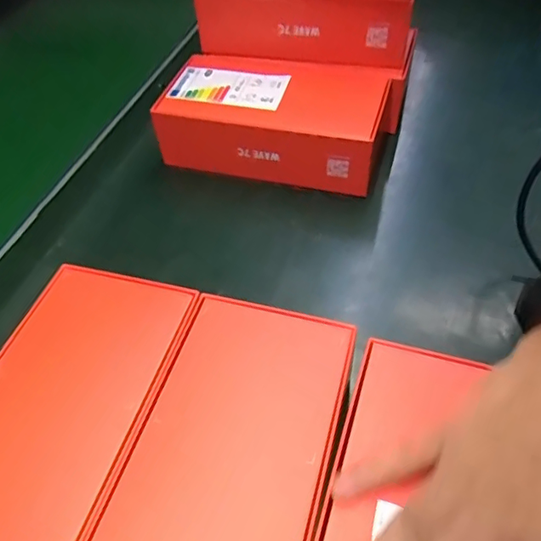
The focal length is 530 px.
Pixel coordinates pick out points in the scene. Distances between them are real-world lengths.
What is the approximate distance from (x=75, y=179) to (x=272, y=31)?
0.211 metres

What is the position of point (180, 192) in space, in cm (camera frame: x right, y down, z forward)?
(-7.6, -6.6, 45.1)

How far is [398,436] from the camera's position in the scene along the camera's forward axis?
238mm

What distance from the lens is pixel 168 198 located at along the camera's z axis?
448 millimetres

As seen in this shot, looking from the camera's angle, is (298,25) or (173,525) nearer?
(173,525)

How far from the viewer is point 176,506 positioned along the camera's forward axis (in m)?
0.259

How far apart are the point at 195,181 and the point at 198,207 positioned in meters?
0.030

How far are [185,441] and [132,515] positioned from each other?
4.2cm

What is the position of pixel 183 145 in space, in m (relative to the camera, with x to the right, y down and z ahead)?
(-0.073, -0.105, 0.446)

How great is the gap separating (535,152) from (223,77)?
27.1cm

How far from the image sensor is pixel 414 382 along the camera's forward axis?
0.850 ft

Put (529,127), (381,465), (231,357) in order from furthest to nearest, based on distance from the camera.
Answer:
(529,127), (231,357), (381,465)

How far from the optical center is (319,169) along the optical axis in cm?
42.4

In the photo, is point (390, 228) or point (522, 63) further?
point (522, 63)

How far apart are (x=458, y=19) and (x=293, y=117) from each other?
0.465 metres

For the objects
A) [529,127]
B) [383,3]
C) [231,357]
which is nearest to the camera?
[231,357]

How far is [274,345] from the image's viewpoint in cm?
28.9

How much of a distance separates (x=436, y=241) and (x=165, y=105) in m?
0.243

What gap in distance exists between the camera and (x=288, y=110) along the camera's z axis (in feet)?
1.376

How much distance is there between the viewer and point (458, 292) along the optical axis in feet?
1.278

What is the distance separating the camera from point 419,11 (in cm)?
75.9

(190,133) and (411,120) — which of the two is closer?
(190,133)

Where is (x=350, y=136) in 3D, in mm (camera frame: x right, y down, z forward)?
(59, -100, 397)
